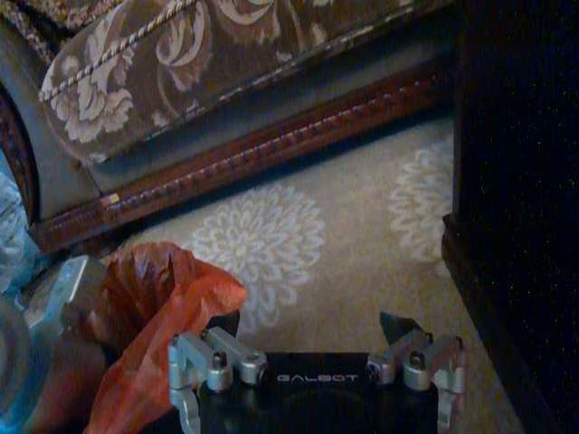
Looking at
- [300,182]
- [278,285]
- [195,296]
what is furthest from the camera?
[300,182]

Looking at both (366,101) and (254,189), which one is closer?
(366,101)

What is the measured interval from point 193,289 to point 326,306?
1.093 ft

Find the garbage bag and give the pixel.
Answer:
(154, 306)

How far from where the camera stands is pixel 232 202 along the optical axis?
37.02 inches

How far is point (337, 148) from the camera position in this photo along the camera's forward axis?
3.068 ft

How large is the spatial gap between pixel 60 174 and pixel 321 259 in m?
0.757

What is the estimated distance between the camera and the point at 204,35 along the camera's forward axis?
622mm

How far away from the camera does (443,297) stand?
1.700 feet

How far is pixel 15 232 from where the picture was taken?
0.913 metres

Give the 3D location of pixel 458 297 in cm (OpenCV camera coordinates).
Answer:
(28.9, 9.8, 50.8)

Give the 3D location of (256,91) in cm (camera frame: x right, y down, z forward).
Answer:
(-8.4, -23.2, 69.7)

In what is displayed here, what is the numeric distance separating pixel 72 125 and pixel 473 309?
34.67 inches

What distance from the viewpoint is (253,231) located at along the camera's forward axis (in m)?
0.816

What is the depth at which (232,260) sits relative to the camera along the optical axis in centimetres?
76.7

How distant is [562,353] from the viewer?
32.6 cm

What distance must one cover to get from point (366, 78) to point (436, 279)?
418 millimetres

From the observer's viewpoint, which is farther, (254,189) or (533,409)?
(254,189)
